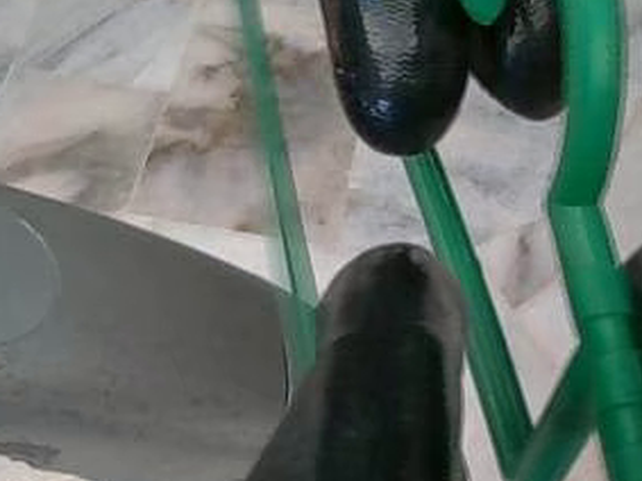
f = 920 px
Need depth of pixel (205, 60) from the camera. In inches, please. Format: JSON
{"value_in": 51.4}
What's the straight distance from pixel (264, 368) over to pixel (409, 30) in inches? Format: JSON
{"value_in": 8.4}
For pixel (110, 166) and pixel (144, 300), which is farther from the camera? Format: JSON
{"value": "pixel (110, 166)"}
Where along the depth axis is pixel (556, 411), counting from the camera in inches? Format: JSON
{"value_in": 3.7}
Depth of pixel (166, 173) from the viewer in inches? Format: JSON
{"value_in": 46.6}
Could you work out the distance between pixel (166, 173) and pixel (110, 166) in inches? Format: JSON
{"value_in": 3.6}
What is the distance between the camera and pixel (409, 30) in inches? Format: JSON
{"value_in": 4.3}
